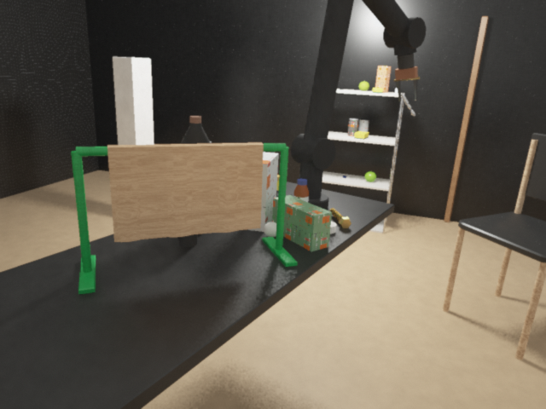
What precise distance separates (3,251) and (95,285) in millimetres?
1960

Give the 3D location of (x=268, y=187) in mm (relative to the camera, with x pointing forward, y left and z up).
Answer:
(1175, 13, 49)

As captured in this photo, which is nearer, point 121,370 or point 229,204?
point 121,370

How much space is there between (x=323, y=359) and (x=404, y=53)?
119.1 cm

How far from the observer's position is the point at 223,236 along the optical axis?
3.766ft

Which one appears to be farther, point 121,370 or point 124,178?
point 124,178

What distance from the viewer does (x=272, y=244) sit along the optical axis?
107.9 centimetres

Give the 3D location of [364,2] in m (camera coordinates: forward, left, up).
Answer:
(1.358, -0.295, 0.653)

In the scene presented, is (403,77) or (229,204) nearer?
(229,204)

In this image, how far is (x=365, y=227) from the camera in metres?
1.282

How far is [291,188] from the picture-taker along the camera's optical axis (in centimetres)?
163.7

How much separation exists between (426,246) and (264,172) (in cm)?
199.1

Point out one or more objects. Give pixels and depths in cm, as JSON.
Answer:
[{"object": "box", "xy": [304, 223], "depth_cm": 108.2}]

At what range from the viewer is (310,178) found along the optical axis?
1.374 m

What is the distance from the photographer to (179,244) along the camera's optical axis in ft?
3.535

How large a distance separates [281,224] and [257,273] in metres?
0.143

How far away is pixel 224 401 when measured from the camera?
1421 mm

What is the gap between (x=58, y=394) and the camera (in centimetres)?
58.3
